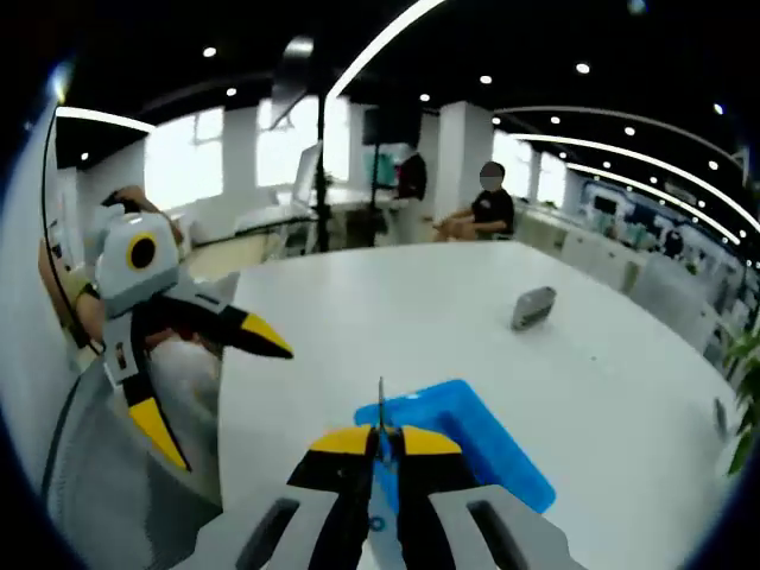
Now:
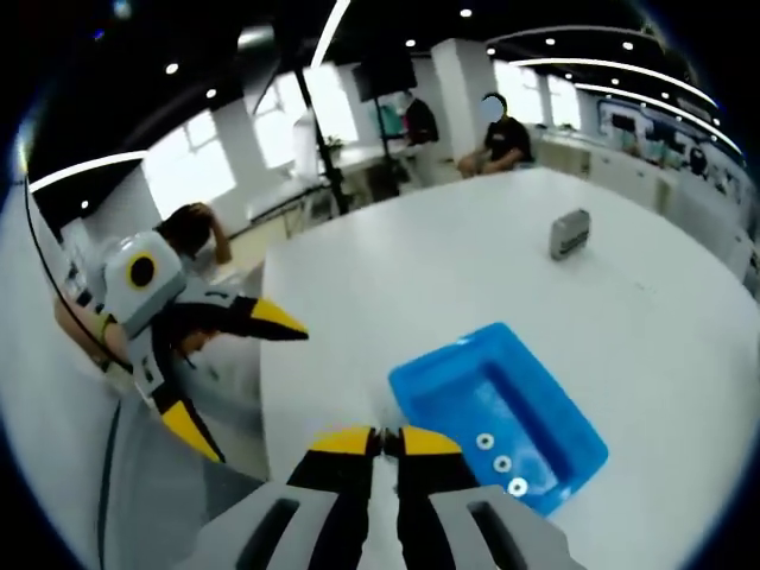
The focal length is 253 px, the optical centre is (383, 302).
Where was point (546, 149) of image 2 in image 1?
[525, 223]
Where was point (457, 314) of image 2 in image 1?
[419, 366]
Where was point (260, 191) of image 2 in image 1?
[246, 206]
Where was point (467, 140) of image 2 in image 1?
[450, 204]
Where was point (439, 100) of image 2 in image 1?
[435, 159]
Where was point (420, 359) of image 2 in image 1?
[386, 400]
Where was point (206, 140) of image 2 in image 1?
[210, 137]
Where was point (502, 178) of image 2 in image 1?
[479, 246]
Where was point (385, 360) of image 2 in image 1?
[347, 398]
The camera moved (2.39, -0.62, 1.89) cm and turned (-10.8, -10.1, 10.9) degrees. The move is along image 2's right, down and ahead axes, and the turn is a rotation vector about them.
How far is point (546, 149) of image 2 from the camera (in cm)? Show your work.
In image 1: (525, 223)
Lens distortion: too large to triangulate
Estimated depth ≈ 186.4 cm
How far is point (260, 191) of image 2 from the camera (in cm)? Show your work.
In image 1: (246, 206)
Lens distortion: too large to triangulate
Estimated depth ≈ 332.4 cm
